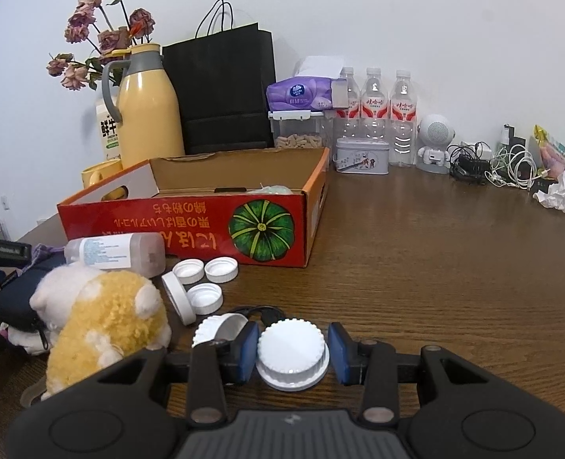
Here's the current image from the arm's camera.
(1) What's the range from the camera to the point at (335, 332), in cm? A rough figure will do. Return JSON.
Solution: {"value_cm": 11}
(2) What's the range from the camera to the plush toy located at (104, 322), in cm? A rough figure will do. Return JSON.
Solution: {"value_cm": 13}
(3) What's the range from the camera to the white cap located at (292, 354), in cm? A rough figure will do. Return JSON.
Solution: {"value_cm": 12}
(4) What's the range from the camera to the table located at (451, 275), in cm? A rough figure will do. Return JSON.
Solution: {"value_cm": 24}
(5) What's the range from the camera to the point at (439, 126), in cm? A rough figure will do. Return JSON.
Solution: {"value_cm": 55}
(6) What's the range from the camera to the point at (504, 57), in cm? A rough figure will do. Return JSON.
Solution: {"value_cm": 47}
